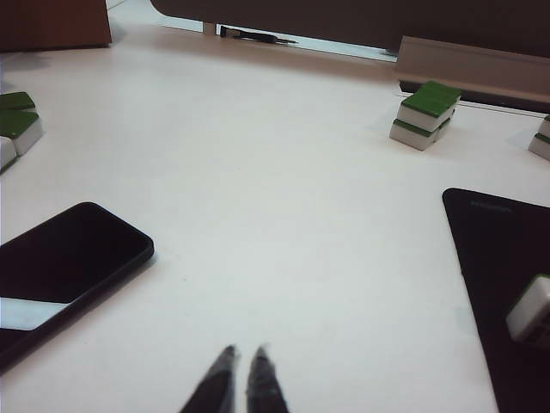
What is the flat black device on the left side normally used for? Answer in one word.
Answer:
Communication
depth of the point at (382,357)
Answer:
It's roughly 23.2 cm from the lens.
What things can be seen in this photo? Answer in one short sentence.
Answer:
Two dark flat devices, several green and white blocks, a thin dark tool and the tips of a gripper are in view on and around a white surface.
Camera-wise, the point at (333,147) or the phone near (61,271), which is closer?
Answer:
The phone near (61,271) is closer to the camera.
Distance between the point at (449,370) and the phone near (61,271) please
Answer:
roughly 23.8 cm
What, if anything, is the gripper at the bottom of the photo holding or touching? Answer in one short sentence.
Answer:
The gripper isn't holding anything.
